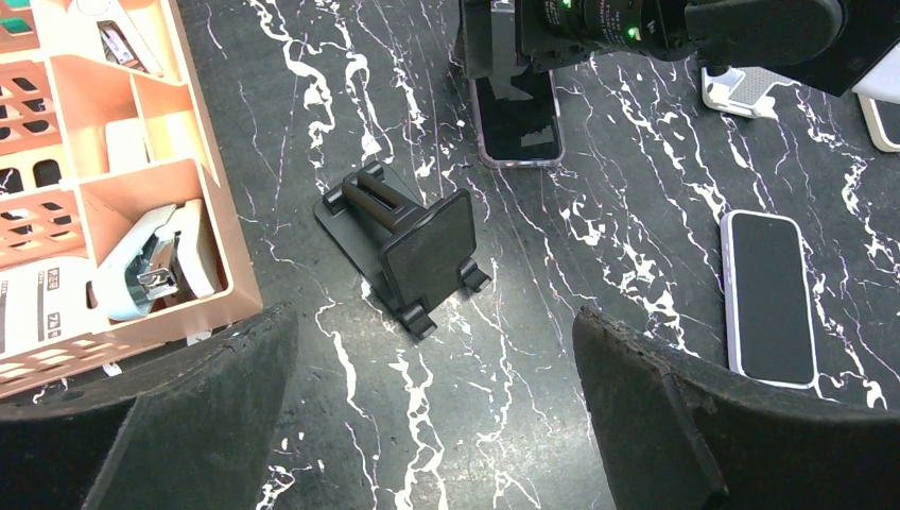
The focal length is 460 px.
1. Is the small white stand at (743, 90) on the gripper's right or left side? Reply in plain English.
Right!
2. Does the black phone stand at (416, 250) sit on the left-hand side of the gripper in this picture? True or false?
True
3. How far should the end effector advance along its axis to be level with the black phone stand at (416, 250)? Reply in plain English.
Looks like 0.096 m.
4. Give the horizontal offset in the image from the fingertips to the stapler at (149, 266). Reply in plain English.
Close to 0.148 m left.
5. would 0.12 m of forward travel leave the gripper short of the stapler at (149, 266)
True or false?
False
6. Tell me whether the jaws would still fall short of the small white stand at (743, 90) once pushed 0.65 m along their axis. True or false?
False
